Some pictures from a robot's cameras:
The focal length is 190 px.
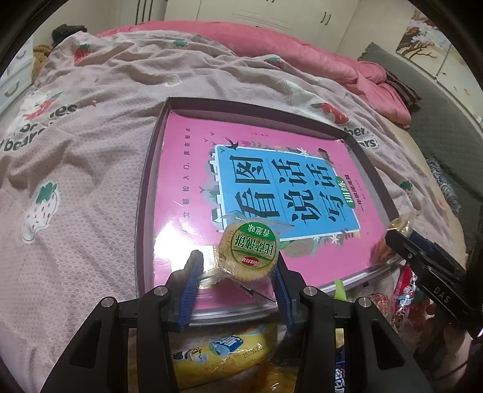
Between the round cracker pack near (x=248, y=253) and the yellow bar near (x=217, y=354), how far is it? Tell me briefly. About 65 millimeters, straight-line.
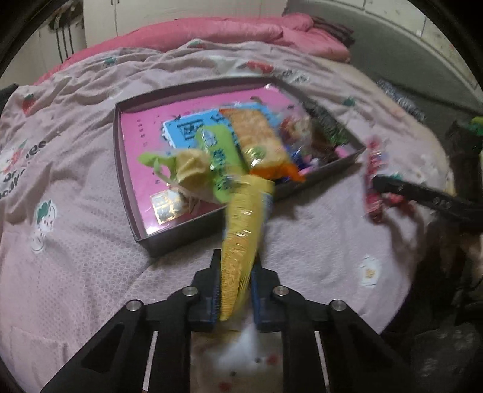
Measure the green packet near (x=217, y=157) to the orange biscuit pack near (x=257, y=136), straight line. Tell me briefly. Estimated: 39 millimeters.
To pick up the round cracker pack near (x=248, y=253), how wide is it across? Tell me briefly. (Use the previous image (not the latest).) roughly 36 millimeters
